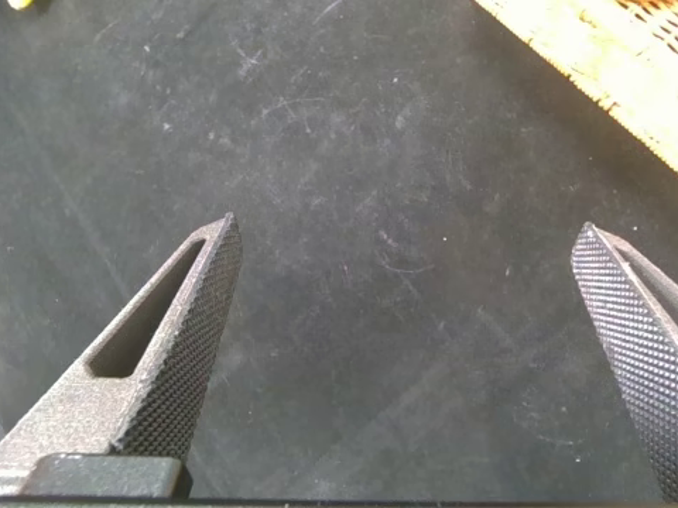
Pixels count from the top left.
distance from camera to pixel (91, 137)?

14.4 inches

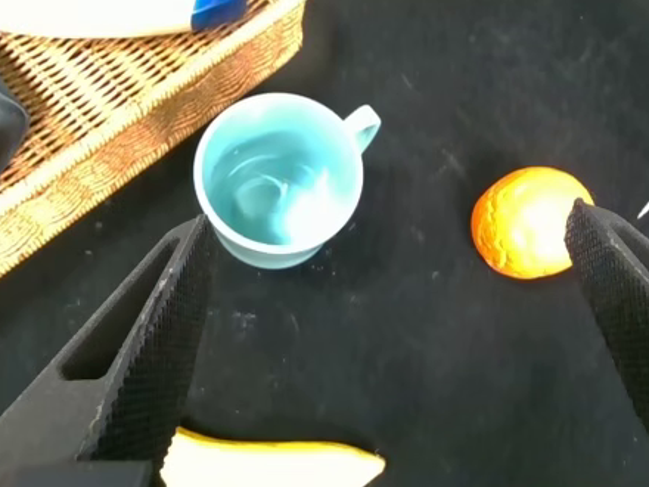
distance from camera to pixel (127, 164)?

11.4 inches

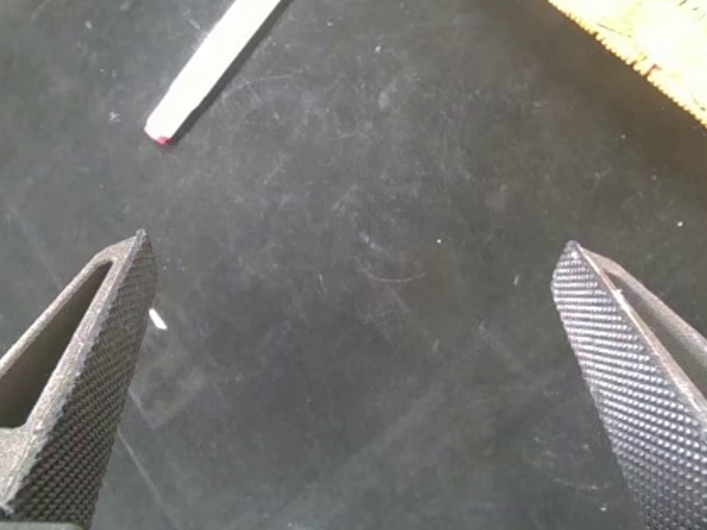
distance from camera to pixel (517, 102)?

10.8 inches

